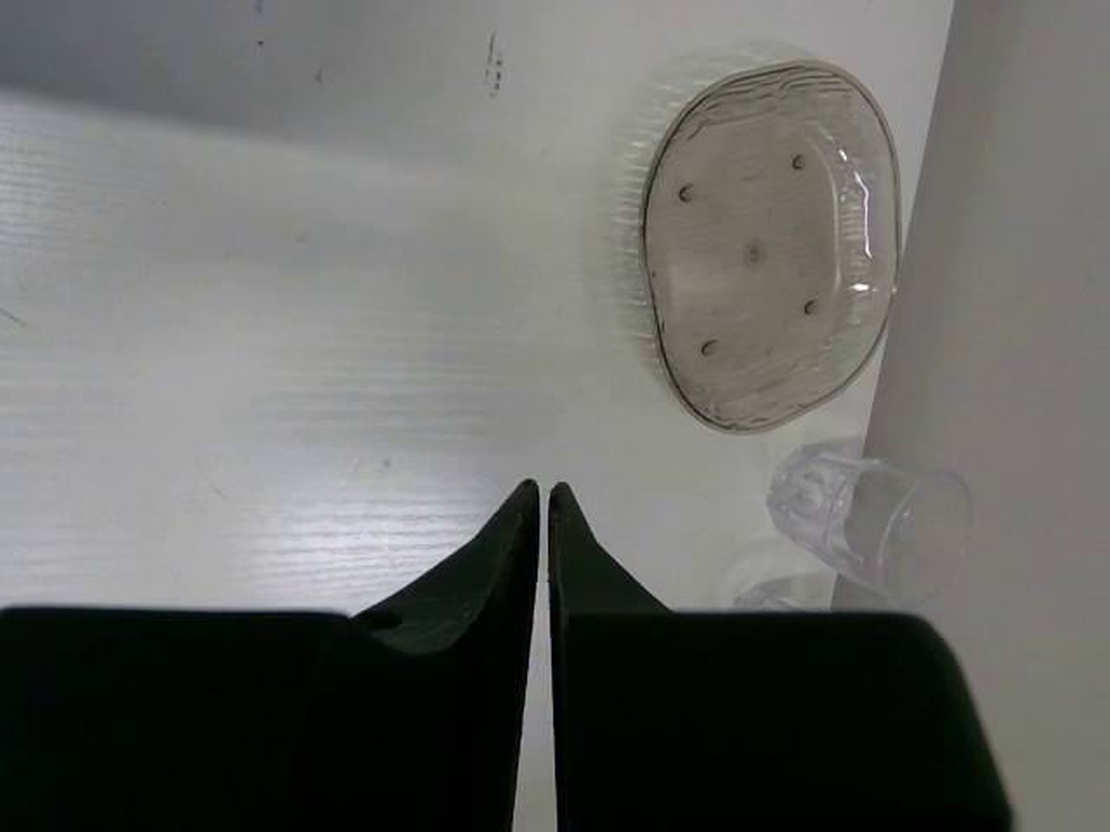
Q1. Someone sees this photo reflected in a mirror. Which half, left or right, should they look at to find the cup?
A1. Left

Q2. Rotating the image by a half turn, which half holds the cup, right or left?
A2. Left

